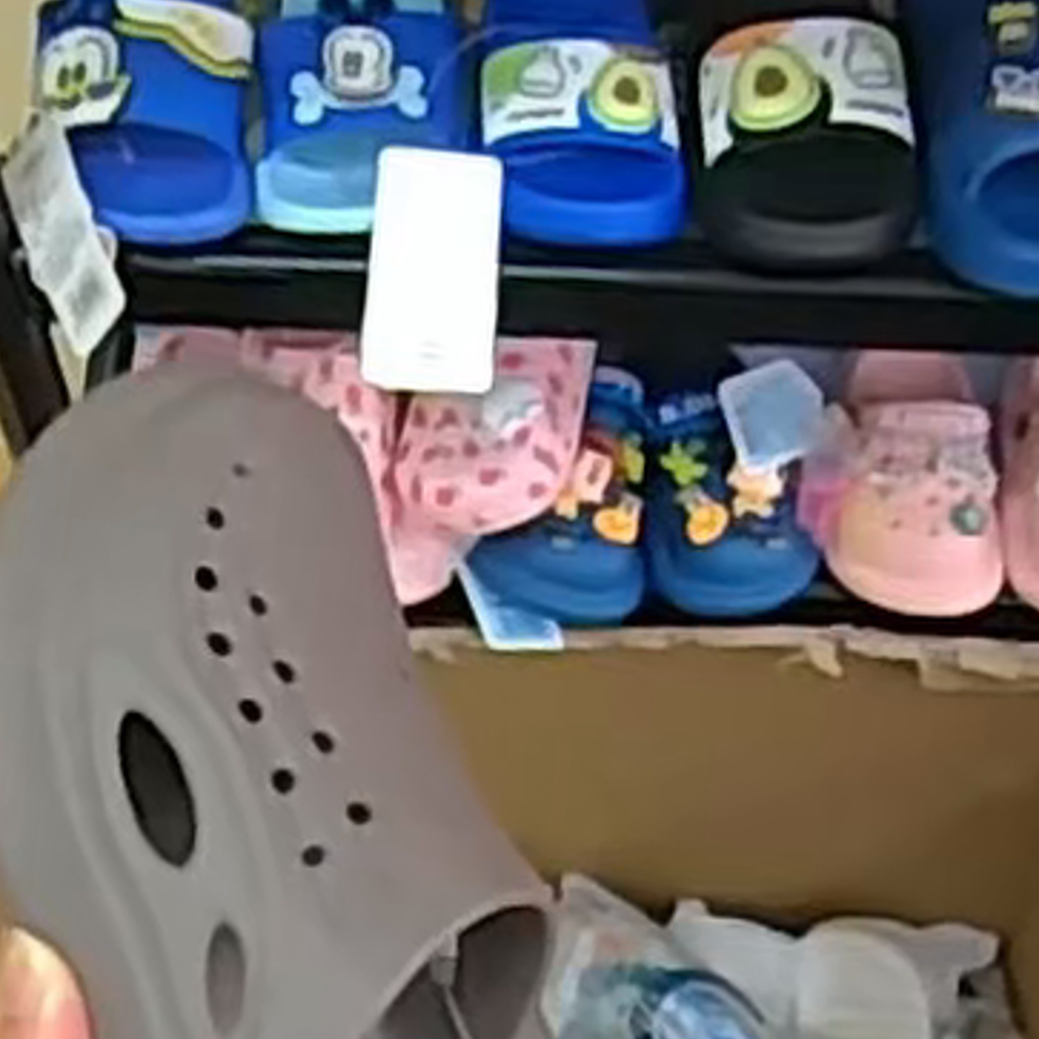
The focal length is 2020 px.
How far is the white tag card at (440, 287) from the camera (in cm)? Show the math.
Opposite edges: (436, 149), (420, 394)
True size ≈ 9.5 cm
Size in pixels = sqrt((436 - 420)^2 + (394 - 149)^2) = 246 px
Distance from the camera = focal length * true size / size in pixels = 2020 * 9.5 / 246 = 78.0 cm
